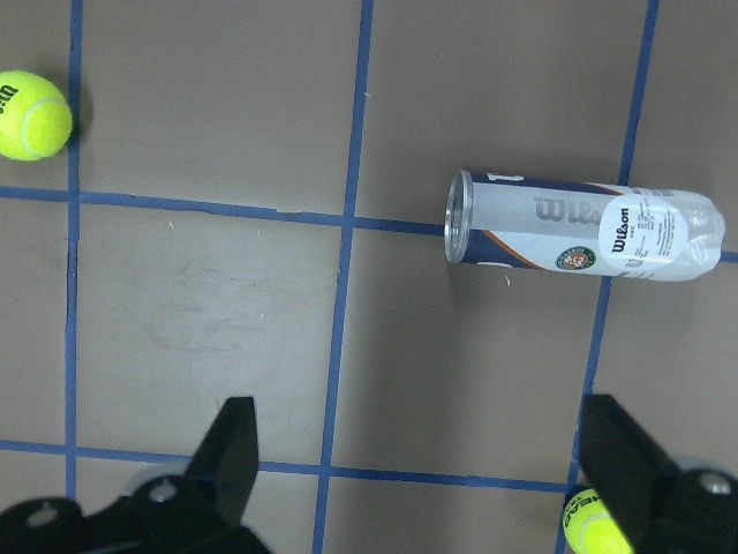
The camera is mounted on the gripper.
The estimated distance from the surface at (593, 17) to the surface at (461, 221) is twenty-two centimetres.
The distance of the surface at (529, 80) from the surface at (82, 368) is about forty-eight centimetres.
The camera is separated from the surface at (82, 368) by forty-nine centimetres.
A string stretched from the surface at (489, 298) to the surface at (177, 528) would measure forty-three centimetres.
From the lens, the surface at (489, 298) is about forty-nine centimetres away.
Between the surface at (461, 221) and the surface at (299, 283), the nearer to the camera turns out to be the surface at (461, 221).
Seen from the camera, the surface at (529, 80) lies at a depth of forty-six centimetres.
